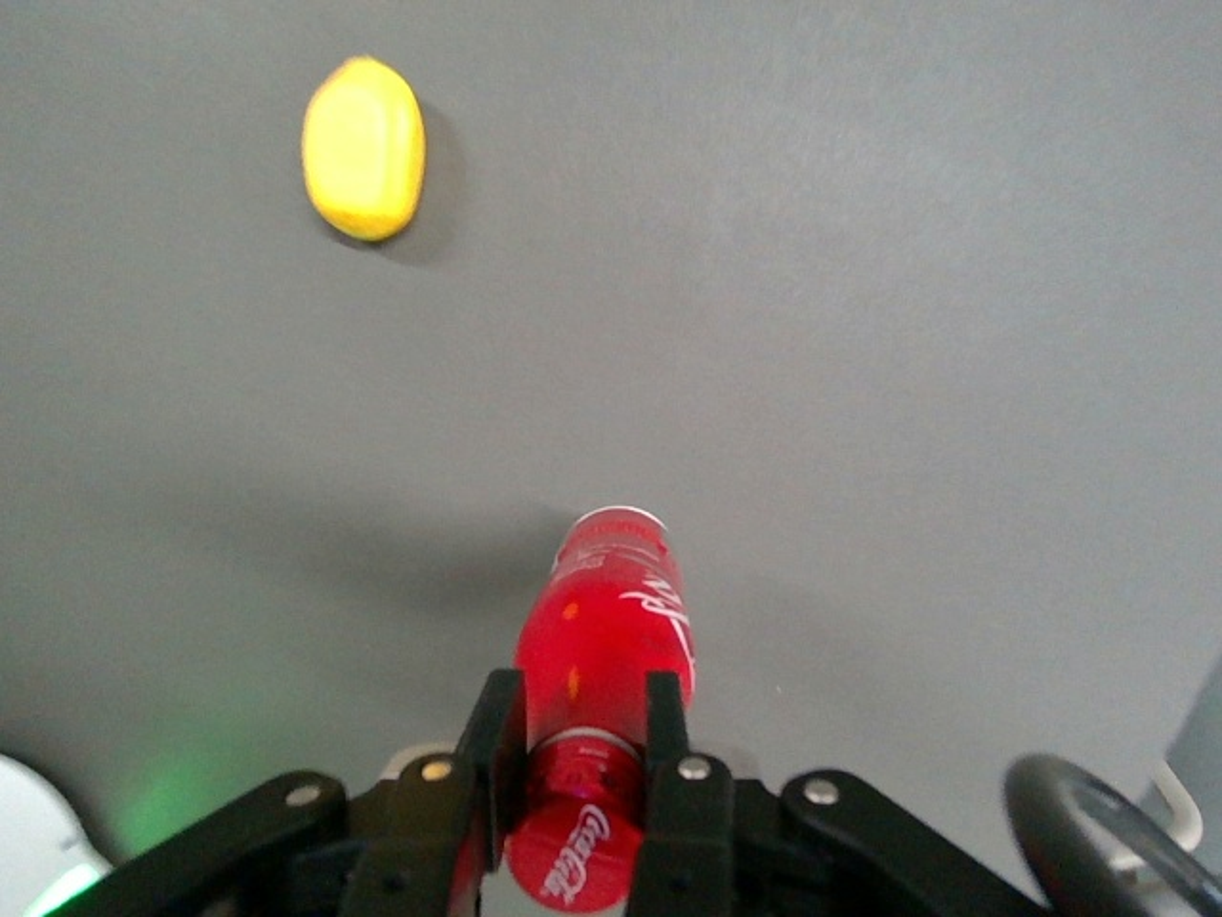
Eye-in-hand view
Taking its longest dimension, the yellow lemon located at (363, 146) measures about eight centimetres.
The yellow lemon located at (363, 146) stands four centimetres high.
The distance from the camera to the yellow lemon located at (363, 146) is thirty-four centimetres.
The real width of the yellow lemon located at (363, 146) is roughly six centimetres.
